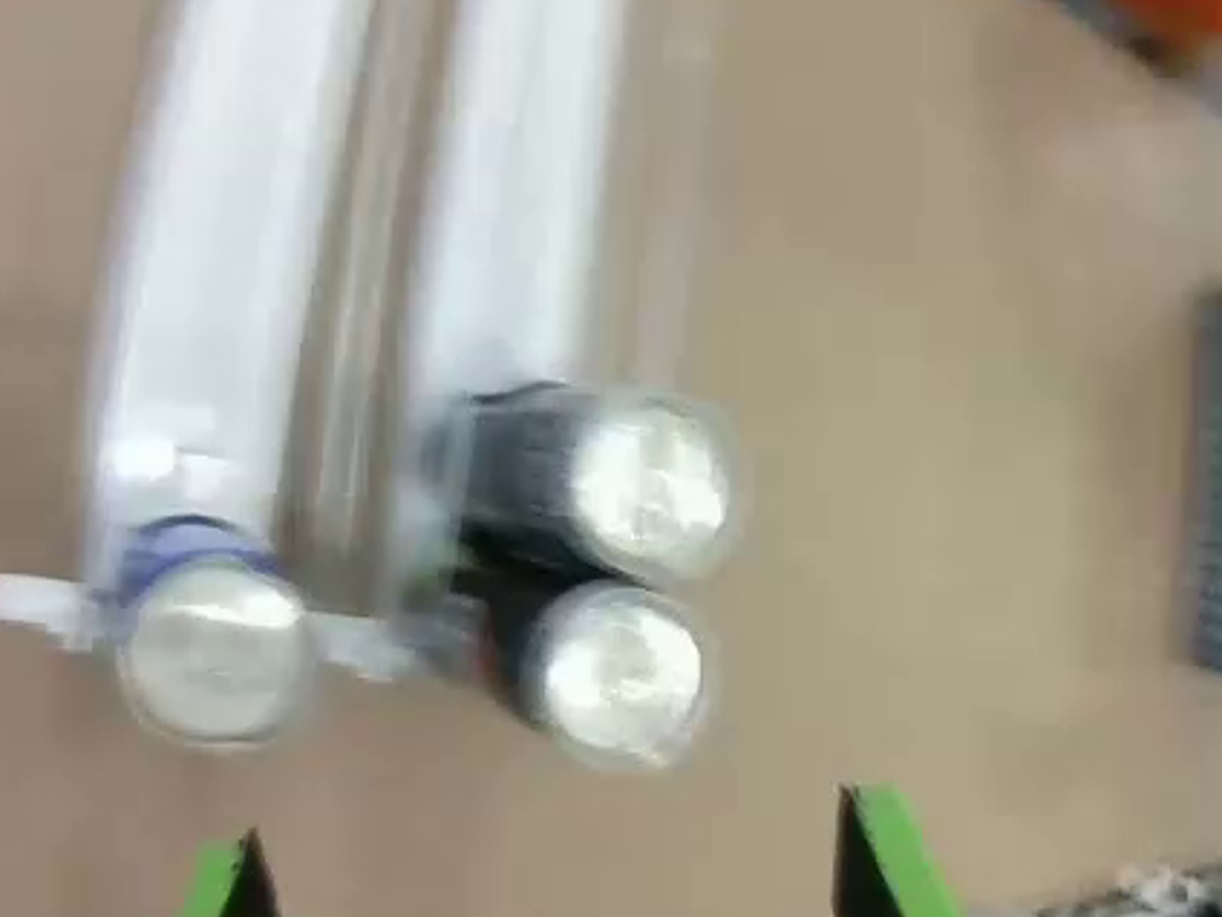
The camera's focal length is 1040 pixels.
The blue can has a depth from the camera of 255 mm.
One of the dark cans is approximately 49 mm in width.
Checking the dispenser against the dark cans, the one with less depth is the dark cans.
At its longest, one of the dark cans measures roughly 75 mm.
